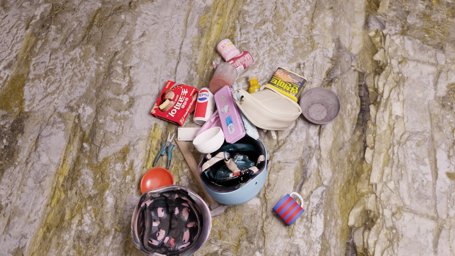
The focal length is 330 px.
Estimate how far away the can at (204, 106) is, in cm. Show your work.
Endpoints: (208, 88), (200, 125)
True size ≈ 14.4 cm
Size in the image = √((208 - 200)² + (125 - 88)²) = 38 px
Distance from the camera = focal length × true size / size in the image = 330 × 14.4 / 38 = 125.1 cm
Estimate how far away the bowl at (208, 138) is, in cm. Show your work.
Endpoints: (195, 148), (223, 132)
True size ≈ 10.5 cm
Size in the image = √((223 - 195)² + (148 - 132)²) = 32 px
Distance from the camera = focal length × true size / size in the image = 330 × 10.5 / 32 = 108.3 cm
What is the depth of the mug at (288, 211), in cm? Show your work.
Endpoints: (280, 217), (301, 196)
True size ≈ 10.0 cm
Size in the image = √((301 - 280)² + (217 - 196)²) = 30 px
Distance from the camera = focal length × true size / size in the image = 330 × 10.0 / 30 = 110.0 cm
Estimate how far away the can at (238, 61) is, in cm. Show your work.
Endpoints: (229, 63), (249, 52)
True size ≈ 9.2 cm
Size in the image = √((249 - 229)² + (63 - 52)²) = 23 px
Distance from the camera = focal length × true size / size in the image = 330 × 9.2 / 23 = 132.0 cm
